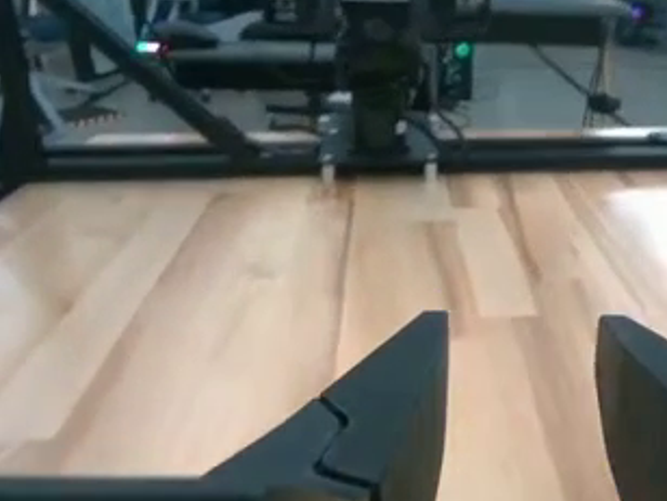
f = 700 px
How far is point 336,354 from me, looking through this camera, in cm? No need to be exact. 45
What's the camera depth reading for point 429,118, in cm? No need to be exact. 85
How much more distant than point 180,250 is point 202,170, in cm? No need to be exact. 17
